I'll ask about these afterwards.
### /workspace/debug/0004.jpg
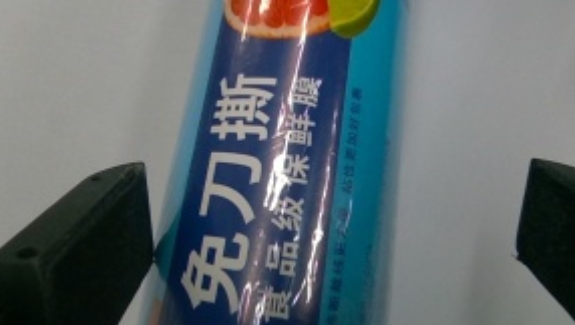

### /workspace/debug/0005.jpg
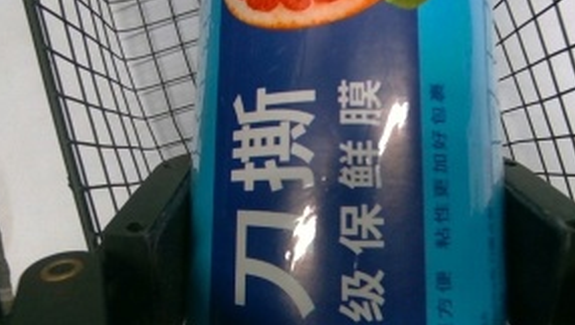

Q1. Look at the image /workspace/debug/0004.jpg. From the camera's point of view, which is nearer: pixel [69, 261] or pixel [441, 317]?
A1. Pixel [69, 261].

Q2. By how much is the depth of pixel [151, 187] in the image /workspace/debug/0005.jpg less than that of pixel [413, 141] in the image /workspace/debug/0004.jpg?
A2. 6.9 centimetres.

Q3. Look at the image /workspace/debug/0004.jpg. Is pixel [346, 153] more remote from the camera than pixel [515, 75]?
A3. No.

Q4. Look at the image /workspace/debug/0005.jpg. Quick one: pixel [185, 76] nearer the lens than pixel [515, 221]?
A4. No.

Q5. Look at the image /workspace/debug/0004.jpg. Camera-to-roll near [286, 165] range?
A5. 9.2 centimetres.

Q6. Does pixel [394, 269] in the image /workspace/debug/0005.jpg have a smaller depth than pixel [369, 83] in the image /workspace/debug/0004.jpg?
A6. Yes.

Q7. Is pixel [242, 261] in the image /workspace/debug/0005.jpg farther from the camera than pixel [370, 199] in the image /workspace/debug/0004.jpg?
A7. No.

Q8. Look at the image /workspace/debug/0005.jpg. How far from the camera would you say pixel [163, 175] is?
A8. 8.7 centimetres.

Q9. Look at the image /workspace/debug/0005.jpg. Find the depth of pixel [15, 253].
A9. 19.6 centimetres.

